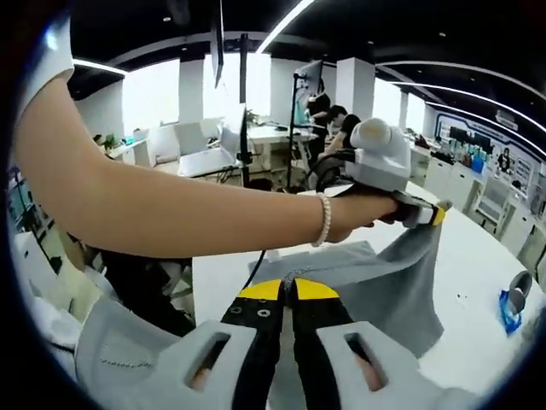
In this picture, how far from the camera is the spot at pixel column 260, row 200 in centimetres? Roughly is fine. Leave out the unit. 16
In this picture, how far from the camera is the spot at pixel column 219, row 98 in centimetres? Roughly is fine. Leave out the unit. 406
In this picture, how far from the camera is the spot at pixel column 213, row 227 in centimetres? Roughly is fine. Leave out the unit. 14
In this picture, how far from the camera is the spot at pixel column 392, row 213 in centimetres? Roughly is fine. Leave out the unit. 20
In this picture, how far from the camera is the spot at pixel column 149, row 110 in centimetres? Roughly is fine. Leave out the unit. 334
